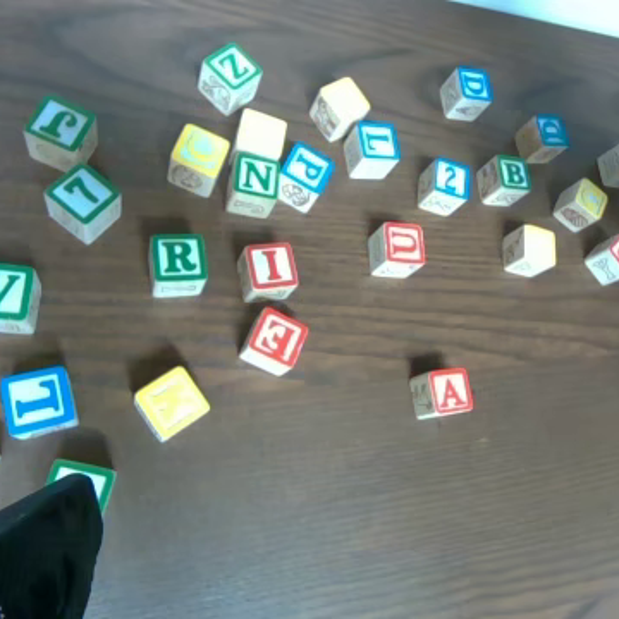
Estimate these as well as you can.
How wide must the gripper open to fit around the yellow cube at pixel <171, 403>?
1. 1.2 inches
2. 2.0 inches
1

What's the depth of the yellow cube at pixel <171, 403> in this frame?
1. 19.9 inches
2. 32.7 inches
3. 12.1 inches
3

